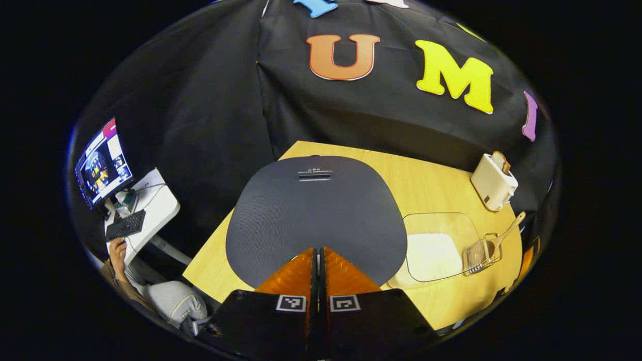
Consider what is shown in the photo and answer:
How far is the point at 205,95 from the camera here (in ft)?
1.690

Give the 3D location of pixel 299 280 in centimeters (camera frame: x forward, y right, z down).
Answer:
(8.9, -1.4, 7.4)

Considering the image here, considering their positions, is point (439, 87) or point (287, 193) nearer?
point (287, 193)

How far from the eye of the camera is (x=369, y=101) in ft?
1.748

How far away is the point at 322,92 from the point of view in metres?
0.574

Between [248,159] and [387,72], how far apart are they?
0.811m

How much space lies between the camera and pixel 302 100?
2.050 ft

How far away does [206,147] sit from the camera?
659mm

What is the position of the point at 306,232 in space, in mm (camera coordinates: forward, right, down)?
(165, -15, 62)

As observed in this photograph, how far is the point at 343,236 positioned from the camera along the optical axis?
0.159 m

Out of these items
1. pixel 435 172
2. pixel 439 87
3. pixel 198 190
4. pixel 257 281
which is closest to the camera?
pixel 257 281

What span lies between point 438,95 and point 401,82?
0.476 ft

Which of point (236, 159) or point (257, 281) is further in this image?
point (236, 159)

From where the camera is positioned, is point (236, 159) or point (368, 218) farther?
point (236, 159)

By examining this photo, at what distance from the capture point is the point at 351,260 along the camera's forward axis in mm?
136

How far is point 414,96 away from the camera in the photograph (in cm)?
44.8

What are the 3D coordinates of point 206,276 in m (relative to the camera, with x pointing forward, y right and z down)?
(0.233, -0.250, 0.236)

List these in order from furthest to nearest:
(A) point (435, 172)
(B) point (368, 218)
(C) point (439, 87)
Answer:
(A) point (435, 172), (C) point (439, 87), (B) point (368, 218)

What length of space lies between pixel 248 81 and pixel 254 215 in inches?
30.77

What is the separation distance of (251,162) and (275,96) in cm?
42.2

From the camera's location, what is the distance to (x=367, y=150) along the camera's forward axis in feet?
2.240

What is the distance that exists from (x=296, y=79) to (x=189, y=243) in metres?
1.235

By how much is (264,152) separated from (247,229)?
2.565 feet
